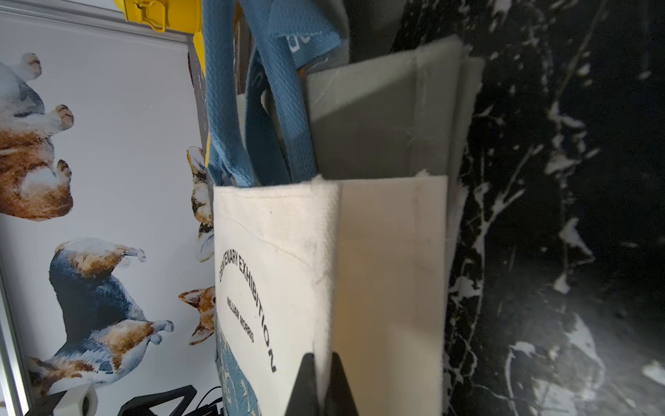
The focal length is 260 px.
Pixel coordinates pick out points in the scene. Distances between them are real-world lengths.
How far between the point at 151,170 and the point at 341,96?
689 mm

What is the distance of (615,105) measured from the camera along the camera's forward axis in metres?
0.078

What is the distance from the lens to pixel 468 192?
0.381ft

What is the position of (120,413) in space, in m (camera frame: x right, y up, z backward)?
(-0.259, -0.234, -0.302)

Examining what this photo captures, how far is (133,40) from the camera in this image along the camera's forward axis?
2.011ft

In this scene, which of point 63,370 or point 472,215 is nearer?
point 472,215

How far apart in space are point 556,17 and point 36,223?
2.686 feet

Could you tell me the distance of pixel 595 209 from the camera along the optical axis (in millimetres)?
84

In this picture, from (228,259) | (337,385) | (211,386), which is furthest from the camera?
(211,386)

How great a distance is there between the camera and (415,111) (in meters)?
0.105

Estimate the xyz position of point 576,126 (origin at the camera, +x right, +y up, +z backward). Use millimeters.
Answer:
(77, 24, -85)

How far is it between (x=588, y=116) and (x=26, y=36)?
2.828 feet

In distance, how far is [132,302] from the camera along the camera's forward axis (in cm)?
62.4

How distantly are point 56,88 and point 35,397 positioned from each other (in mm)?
617

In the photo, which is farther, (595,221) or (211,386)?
(211,386)

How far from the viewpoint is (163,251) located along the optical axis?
2.166 ft

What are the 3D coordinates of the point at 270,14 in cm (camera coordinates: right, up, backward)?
(-3.0, 8.7, -12.8)

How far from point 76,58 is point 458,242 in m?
0.812

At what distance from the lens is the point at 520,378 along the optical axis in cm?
10.6

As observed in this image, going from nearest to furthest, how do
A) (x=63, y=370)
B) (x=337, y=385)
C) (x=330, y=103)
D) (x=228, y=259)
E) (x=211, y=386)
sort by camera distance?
(x=337, y=385)
(x=330, y=103)
(x=228, y=259)
(x=63, y=370)
(x=211, y=386)

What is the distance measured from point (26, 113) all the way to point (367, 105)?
0.758 meters

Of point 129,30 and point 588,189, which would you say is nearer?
point 588,189

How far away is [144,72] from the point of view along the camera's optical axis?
62.6 centimetres
